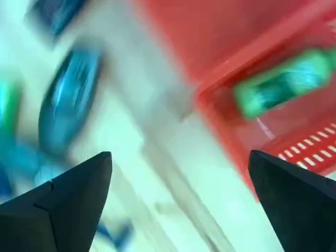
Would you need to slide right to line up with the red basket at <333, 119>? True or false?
true
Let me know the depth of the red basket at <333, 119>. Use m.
Its depth is about 0.223 m.
